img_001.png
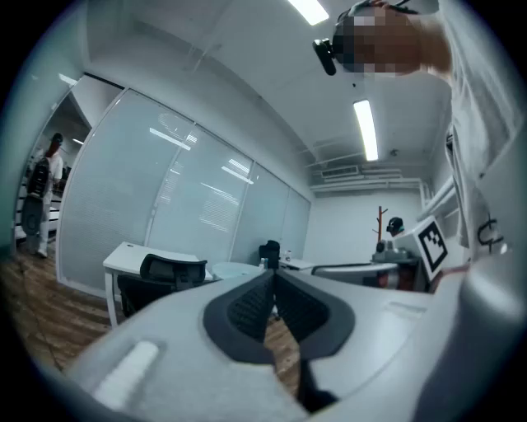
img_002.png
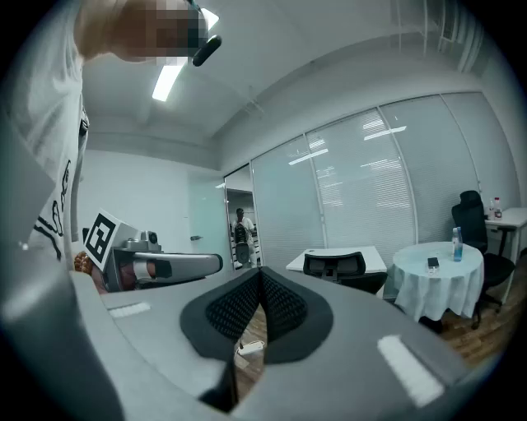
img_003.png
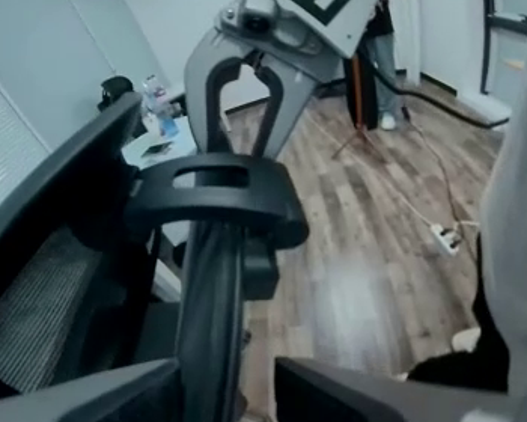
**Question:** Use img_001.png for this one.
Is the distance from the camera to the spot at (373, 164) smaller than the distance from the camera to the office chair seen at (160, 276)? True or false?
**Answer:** false

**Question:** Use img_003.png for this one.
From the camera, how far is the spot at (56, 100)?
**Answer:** 1.08 metres, roughly.

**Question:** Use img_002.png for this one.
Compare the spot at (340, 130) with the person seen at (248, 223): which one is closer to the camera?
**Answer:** the spot at (340, 130)

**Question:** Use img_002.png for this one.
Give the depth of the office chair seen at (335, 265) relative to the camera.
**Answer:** I'd estimate 0.56 metres.

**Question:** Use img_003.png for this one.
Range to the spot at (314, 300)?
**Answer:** Roughly 1.16 metres from the viewpoint.

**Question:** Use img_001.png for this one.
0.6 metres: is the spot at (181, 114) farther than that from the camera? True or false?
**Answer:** true

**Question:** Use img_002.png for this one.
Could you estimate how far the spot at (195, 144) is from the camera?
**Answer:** 2.70 metres from the camera.

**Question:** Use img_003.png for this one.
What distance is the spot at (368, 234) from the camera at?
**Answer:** The spot at (368, 234) sits about 1.40 metres away.

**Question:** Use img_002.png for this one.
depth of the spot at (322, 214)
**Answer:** Somewhere near 1.66 metres.

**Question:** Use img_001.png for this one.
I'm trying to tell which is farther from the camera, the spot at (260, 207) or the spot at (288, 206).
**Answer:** The spot at (288, 206) is the farther one.

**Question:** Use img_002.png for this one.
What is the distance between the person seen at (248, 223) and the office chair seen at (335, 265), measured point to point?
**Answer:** The distance is about 2.37 metres.

